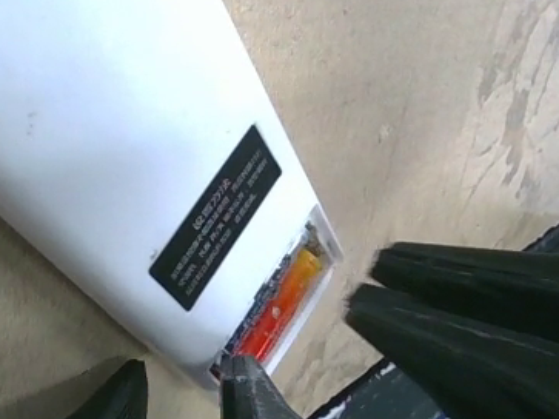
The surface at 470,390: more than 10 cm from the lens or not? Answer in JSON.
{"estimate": true}
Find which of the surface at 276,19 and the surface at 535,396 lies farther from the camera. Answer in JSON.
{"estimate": "surface at 276,19"}
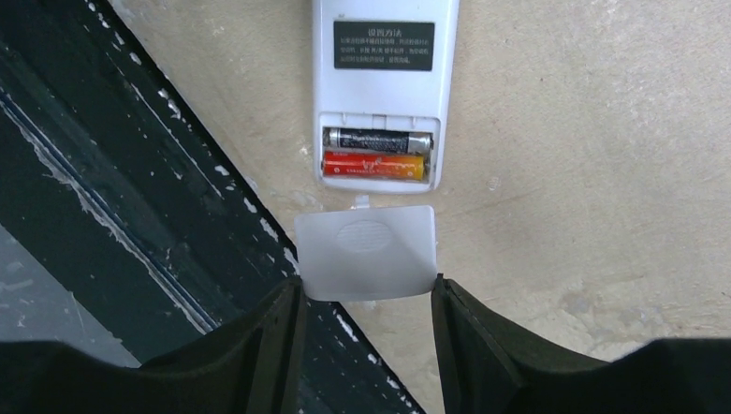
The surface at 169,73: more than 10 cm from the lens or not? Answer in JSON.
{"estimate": true}
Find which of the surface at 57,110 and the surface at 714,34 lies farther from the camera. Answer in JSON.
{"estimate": "surface at 57,110"}
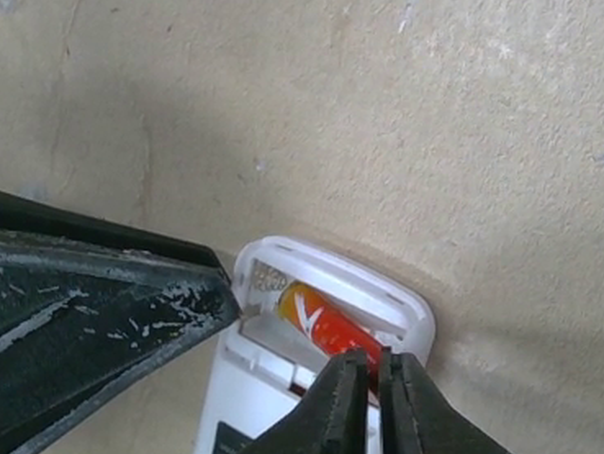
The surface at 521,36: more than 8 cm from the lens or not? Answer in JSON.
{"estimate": true}
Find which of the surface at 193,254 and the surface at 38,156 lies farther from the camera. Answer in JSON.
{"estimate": "surface at 38,156"}
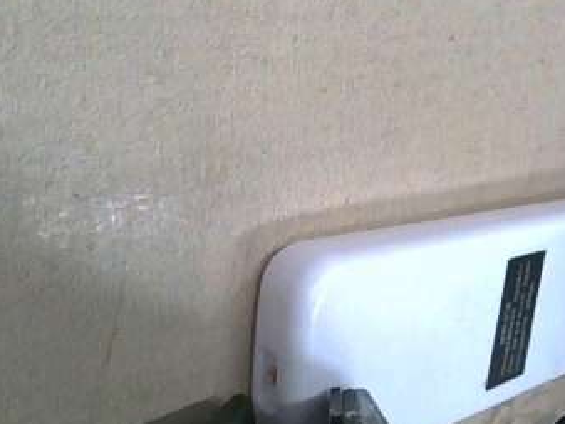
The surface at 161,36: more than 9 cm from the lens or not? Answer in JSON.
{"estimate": true}
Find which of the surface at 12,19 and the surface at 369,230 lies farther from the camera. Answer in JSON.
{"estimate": "surface at 369,230"}
